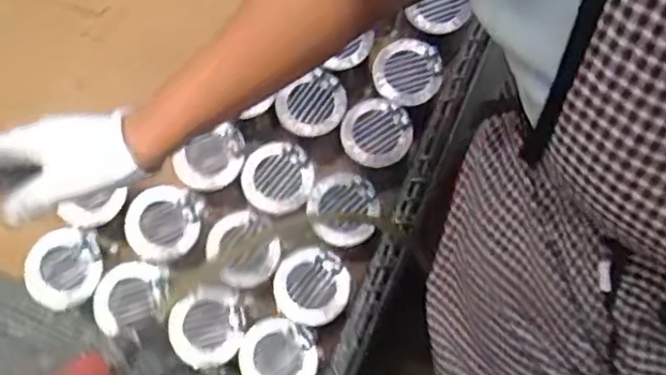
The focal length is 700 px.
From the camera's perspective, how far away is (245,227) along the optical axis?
2.787 ft

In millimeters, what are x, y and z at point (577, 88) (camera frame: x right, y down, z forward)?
(107, -43, 307)

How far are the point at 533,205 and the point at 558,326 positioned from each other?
3.51 inches

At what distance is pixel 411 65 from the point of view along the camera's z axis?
2.988 feet

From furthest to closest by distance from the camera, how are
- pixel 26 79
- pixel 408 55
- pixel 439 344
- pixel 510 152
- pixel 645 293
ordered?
pixel 26 79 → pixel 408 55 → pixel 439 344 → pixel 510 152 → pixel 645 293

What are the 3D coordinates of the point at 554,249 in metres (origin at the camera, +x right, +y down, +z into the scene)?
(0.152, 0.042, 0.484)

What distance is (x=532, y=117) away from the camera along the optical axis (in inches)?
13.93

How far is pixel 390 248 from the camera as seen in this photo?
2.423 feet

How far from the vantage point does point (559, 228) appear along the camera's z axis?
475mm

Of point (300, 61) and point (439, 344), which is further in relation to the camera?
point (439, 344)

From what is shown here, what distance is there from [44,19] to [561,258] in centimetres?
86.5

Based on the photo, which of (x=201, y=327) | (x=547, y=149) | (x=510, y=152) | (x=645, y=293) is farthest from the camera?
(x=201, y=327)

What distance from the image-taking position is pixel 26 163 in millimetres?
504

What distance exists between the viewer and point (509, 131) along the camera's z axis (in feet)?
1.70

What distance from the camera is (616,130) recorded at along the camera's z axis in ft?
0.99

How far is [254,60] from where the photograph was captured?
50.7cm

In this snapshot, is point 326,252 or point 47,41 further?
point 47,41

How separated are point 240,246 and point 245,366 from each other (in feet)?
0.46

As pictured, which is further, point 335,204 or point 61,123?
point 335,204

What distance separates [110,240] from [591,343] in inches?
26.73

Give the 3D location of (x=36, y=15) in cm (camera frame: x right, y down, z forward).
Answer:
(-43.7, -25.4, 103.7)

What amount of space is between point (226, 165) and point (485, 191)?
422 millimetres

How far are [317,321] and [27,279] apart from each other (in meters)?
0.35
